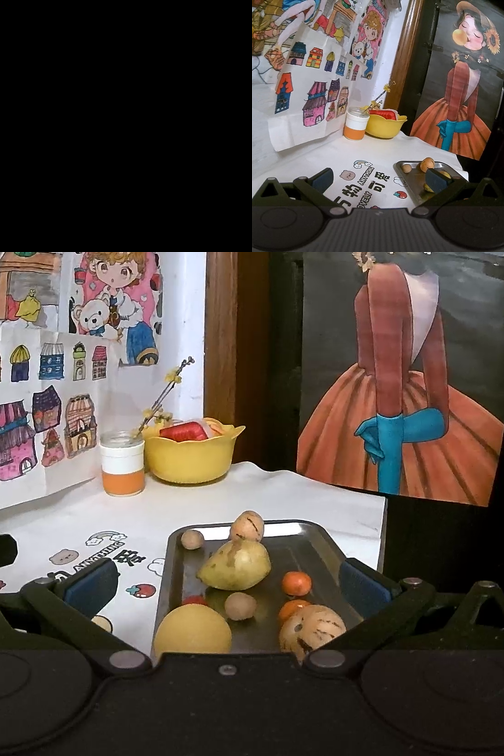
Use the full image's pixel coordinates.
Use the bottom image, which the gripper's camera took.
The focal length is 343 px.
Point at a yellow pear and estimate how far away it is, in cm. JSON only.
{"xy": [235, 565], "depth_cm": 32.3}
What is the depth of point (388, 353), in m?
0.781
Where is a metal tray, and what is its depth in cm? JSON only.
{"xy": [320, 537], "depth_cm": 42.4}
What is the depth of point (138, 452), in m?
0.584
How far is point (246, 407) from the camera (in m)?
0.829
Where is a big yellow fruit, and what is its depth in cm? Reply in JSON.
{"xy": [191, 632], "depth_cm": 21.7}
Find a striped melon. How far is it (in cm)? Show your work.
Location: (246, 526)
Endpoints: (232, 524), (264, 527)
Apparent span = √((264 − 232)² + (527 − 524)²) = 32 px
Real span ≈ 4.0 cm
Distance from the camera = focal length × real span ÷ apparent span = 343 × 4.0 ÷ 32 = 42.9 cm
